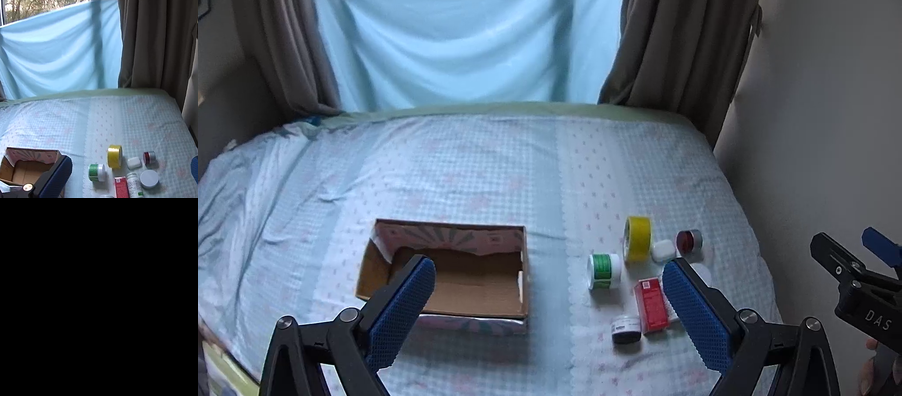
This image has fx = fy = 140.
Which is farther from the spot the photo was taken from, the white bottle at (x=135, y=186) or the yellow tape roll at (x=115, y=156)? Between the white bottle at (x=135, y=186) and the yellow tape roll at (x=115, y=156), the object deeper in the scene is the yellow tape roll.
Looking at this photo, would you say the surface at (x=190, y=47) is nearer to the camera than the red carton at (x=122, y=190)? No
How far away does the surface at (x=39, y=195) sit from the point where this was shot, in inches? The z-distance from the camera to the surface at (x=39, y=195) is 2.6 in.
Give me the depth of the red-lidded jar at (x=149, y=157). Use inches. Measured from the camera, the red-lidded jar at (x=149, y=157) is 18.5 in away.
How far does the camera sit from the surface at (x=140, y=184), in inches? The depth at the surface at (x=140, y=184) is 15.9 in.
depth from camera for the round white lid at (x=149, y=179)
Use inches. The range from the camera to the round white lid at (x=149, y=179) is 16.4 in.
